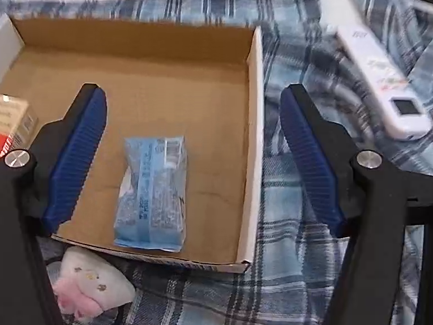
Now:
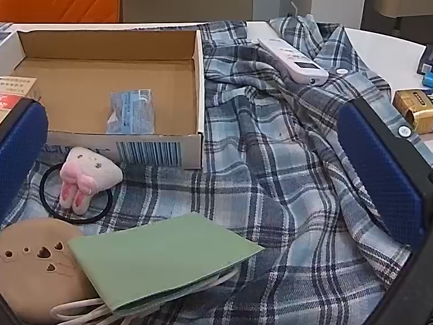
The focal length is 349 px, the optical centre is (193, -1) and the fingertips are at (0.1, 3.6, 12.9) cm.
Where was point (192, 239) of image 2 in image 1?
out of view
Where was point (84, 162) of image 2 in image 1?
[83, 281]
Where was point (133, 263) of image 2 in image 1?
out of view
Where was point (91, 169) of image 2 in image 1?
[93, 290]
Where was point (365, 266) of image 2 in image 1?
out of view
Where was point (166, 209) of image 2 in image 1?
out of view
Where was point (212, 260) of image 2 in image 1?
out of view
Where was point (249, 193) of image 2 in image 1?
out of view
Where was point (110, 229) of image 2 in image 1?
out of view
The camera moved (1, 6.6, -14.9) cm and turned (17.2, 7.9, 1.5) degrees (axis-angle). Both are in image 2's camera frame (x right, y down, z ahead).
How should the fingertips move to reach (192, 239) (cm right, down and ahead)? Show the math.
Match in image 1: out of view, so can't triangulate
Estimated depth ~ 17.6 cm
Right of the camera ~ -0.1 cm
Down from the camera ~ 14.6 cm
Offset = (right, down, depth) - fingertips = (-0.1, 14.6, 17.6) - (0.1, 3.6, 12.9) = (-0.2, 11.0, 4.7) cm
Between the fingers? no
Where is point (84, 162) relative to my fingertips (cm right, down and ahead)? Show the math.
Match in image 1: (83, 281)
Lens distortion: too large to triangulate
Estimated depth ~ 22.2 cm
Right of the camera ~ -7.8 cm
Down from the camera ~ 11.7 cm
Offset = (right, down, depth) - fingertips = (-7.8, 11.7, 22.2) - (0.1, 3.6, 12.9) = (-7.9, 8.1, 9.3) cm
Between the fingers? no
